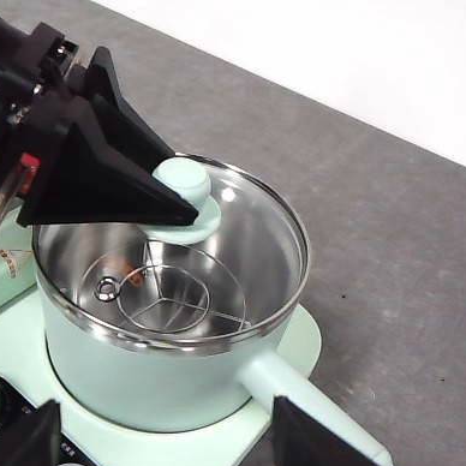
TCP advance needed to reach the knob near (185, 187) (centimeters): 16.6
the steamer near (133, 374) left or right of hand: left
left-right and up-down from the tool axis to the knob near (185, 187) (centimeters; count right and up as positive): 0.9, 2.0
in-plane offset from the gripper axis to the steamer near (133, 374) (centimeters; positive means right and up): -1.7, -7.0
